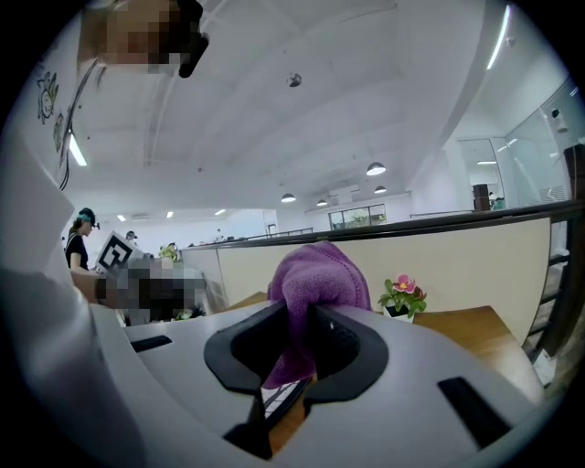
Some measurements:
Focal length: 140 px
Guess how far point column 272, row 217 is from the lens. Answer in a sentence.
It's roughly 6.14m from the lens.
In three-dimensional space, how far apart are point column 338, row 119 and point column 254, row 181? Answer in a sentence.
They're about 3.84m apart.
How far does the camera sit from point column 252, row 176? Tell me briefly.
Estimated at 5.17m.
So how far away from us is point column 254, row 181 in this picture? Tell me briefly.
About 5.31m from the camera.
